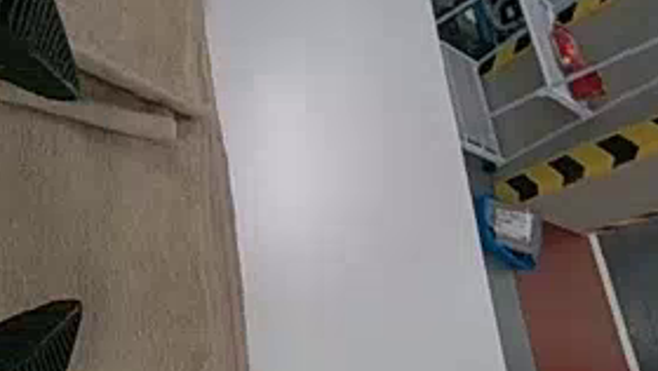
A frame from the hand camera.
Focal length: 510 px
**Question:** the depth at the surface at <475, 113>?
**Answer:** It's roughly 231.2 cm from the lens.

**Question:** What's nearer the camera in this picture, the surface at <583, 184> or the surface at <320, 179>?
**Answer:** The nearer one is the surface at <320, 179>.

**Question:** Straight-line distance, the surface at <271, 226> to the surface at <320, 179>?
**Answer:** Straight line: 6.7 cm.

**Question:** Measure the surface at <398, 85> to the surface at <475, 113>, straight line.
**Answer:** I get 189.7 cm.

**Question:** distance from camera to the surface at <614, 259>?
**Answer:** Depth: 299.0 cm.

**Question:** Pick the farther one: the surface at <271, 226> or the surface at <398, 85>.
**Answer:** The surface at <398, 85> sits farther back.

